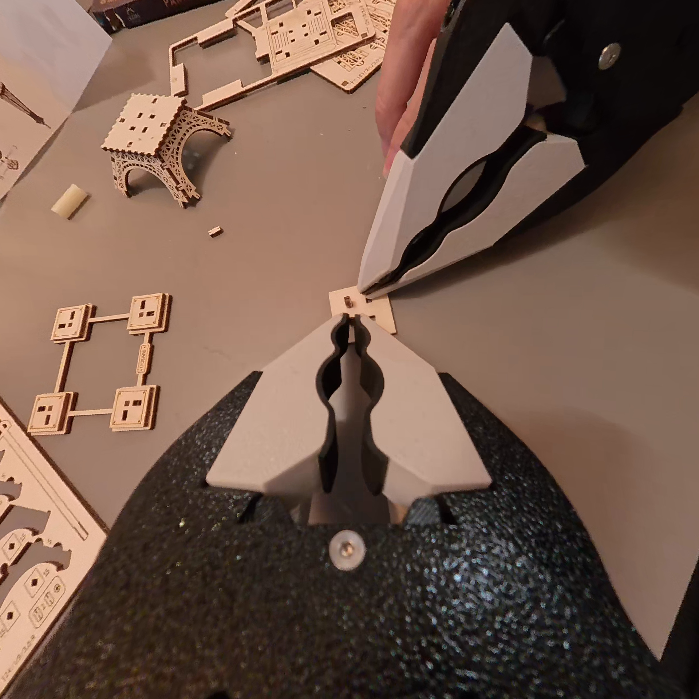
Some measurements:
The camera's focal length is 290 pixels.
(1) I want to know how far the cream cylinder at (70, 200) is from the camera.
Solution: 22.3 cm
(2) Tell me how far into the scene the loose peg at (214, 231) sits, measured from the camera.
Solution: 19.3 cm
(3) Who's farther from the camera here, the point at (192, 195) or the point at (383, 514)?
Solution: the point at (192, 195)
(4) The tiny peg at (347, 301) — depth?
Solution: 16.0 cm
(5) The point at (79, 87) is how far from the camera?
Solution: 24.9 cm
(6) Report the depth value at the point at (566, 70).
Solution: 9.8 cm
